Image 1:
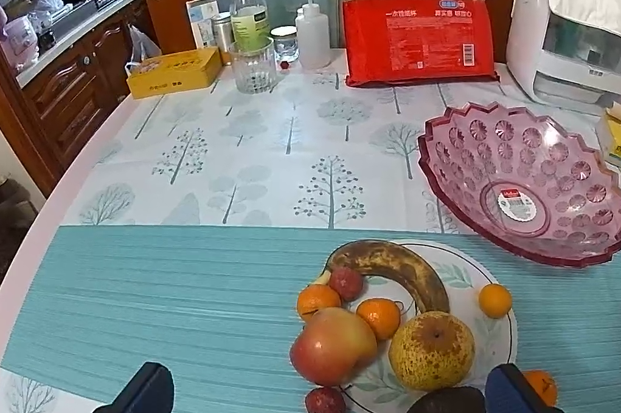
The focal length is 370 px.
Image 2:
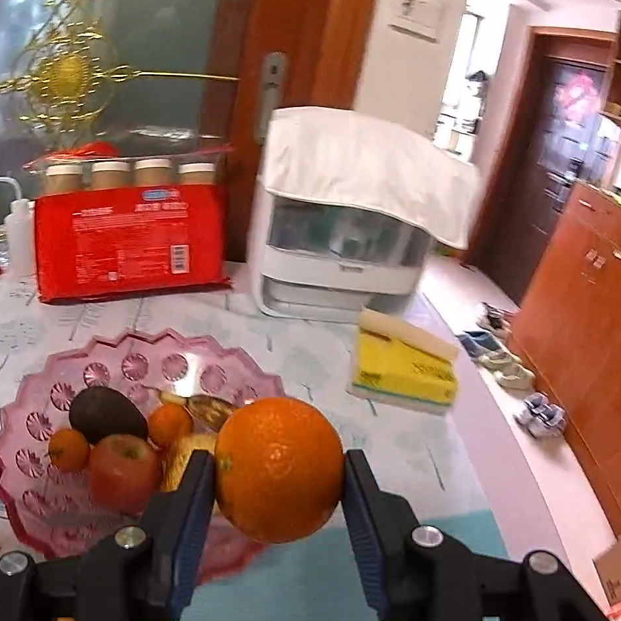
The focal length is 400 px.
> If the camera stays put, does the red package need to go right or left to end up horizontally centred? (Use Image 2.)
Right.
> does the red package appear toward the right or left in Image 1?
Right.
